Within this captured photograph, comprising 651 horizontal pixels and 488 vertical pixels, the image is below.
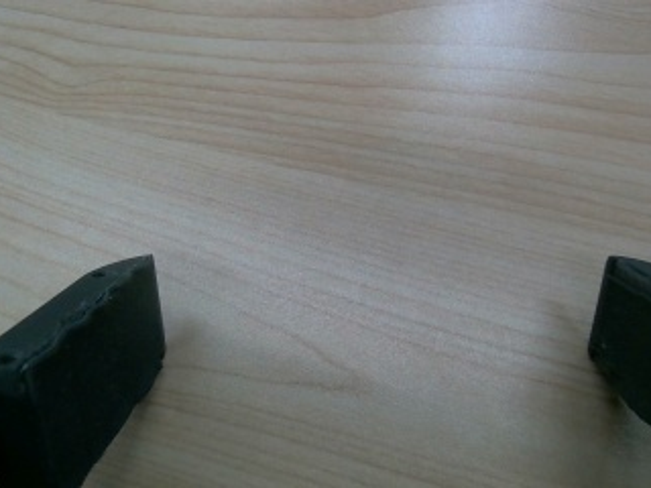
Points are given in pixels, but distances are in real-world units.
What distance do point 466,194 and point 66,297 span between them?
9.2cm

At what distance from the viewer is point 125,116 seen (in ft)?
0.423

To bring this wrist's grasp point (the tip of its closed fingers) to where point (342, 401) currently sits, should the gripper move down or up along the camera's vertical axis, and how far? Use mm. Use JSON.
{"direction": "down", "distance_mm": 27}

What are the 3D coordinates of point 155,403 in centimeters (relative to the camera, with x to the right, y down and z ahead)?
(-3.6, 3.4, 9.4)

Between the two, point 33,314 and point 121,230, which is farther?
point 121,230

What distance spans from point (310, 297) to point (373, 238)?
0.071ft

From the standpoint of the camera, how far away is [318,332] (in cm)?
10.0

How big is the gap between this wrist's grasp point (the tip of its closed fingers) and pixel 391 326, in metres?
0.018

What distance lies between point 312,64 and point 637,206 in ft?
0.328

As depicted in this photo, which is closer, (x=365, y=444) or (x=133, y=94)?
(x=365, y=444)

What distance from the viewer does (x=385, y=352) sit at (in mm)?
97

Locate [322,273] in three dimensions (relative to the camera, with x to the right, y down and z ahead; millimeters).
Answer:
(-1, 7, 106)

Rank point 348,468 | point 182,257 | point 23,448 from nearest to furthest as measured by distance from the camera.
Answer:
1. point 23,448
2. point 348,468
3. point 182,257

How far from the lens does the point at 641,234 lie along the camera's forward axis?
0.355 feet

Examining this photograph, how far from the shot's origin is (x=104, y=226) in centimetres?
11.3

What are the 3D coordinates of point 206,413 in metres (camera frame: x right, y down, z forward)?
(-0.025, 0.035, 0.092)

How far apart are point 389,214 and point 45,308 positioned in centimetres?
7.6

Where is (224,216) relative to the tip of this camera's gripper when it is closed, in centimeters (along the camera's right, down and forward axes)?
(-3.8, -1.3, 0.1)

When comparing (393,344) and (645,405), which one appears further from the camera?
(393,344)

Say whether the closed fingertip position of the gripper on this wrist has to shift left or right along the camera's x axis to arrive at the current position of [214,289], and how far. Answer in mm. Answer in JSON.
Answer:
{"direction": "left", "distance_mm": 38}

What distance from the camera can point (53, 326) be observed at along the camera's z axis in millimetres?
62

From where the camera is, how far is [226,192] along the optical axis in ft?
0.382

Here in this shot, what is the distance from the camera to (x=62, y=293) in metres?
0.070

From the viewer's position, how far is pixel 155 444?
90 millimetres

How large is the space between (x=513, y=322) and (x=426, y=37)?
95mm

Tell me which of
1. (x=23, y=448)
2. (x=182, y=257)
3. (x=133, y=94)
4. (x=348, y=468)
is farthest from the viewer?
(x=133, y=94)

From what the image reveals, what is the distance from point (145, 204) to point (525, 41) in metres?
0.126
